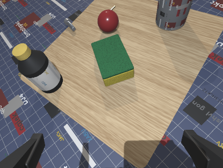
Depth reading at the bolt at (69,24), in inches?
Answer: 18.2 in.
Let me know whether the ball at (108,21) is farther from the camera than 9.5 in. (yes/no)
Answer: Yes.
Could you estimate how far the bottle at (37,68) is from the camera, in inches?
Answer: 11.8 in.
